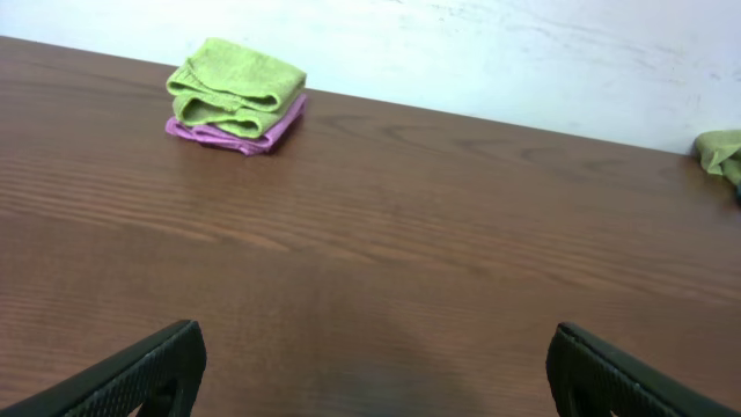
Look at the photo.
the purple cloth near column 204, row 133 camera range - 41 cm
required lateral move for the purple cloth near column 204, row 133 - left
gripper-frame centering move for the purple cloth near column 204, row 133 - 18 cm to the left / 3 cm down
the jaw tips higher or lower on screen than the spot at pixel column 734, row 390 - higher
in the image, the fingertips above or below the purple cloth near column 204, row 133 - below
